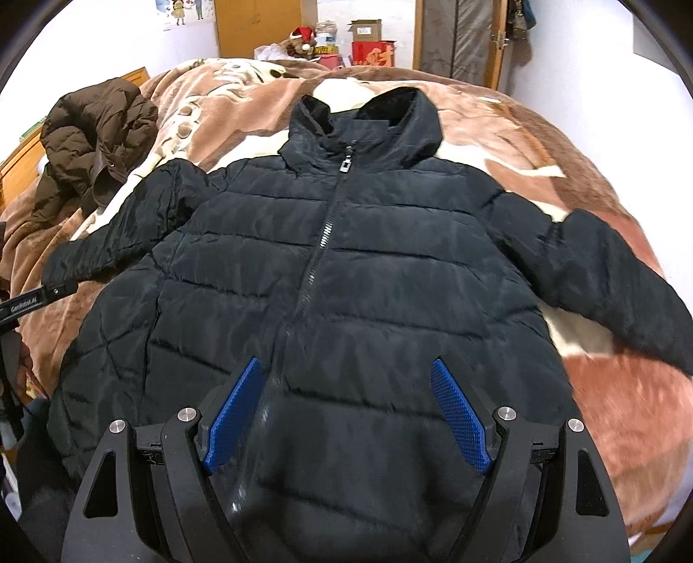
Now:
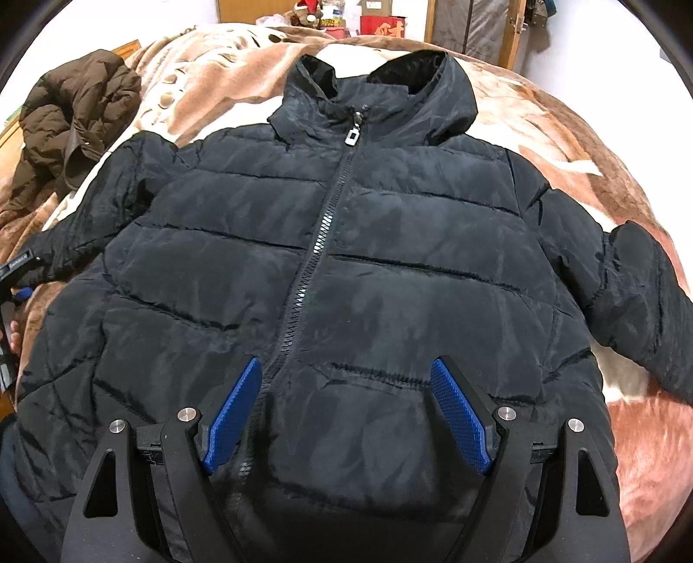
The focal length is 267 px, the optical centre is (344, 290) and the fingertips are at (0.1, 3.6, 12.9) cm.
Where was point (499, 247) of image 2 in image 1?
[452, 236]
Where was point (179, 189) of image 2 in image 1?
[214, 205]
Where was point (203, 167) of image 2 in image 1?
[232, 190]
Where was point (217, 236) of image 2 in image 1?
[249, 239]
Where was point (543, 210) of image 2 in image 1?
[493, 208]
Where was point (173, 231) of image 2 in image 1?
[213, 236]
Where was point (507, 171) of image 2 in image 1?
[465, 182]
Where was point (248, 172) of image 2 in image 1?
[268, 194]
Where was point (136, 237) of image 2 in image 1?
[181, 240]
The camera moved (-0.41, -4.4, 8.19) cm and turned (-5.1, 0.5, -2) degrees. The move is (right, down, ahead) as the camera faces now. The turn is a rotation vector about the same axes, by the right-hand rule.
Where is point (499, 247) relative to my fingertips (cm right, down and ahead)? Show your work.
Match in image 1: (452, 236)
Lens distortion: too large to triangulate
Depth by eye ≈ 18.4 cm
Right of the camera ≈ 12.3 cm
Down from the camera ≈ -3.5 cm
Offset = (right, down, depth) - fingertips = (12.3, -3.5, 18.4) - (0.1, 3.6, 12.9) = (12.2, -7.1, 5.5) cm
If I closed now, would that point be between the fingertips? no
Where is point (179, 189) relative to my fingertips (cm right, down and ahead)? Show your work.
Match in image 1: (214, 205)
Lens distortion: too large to triangulate
Depth by eye ≈ 22.4 cm
Right of the camera ≈ -17.3 cm
Down from the camera ≈ -10.6 cm
Offset = (right, down, depth) - fingertips = (-17.3, -10.6, 22.4) - (0.1, 3.6, 12.9) = (-17.4, -14.2, 9.5) cm
If I closed now, would that point be between the fingertips? no
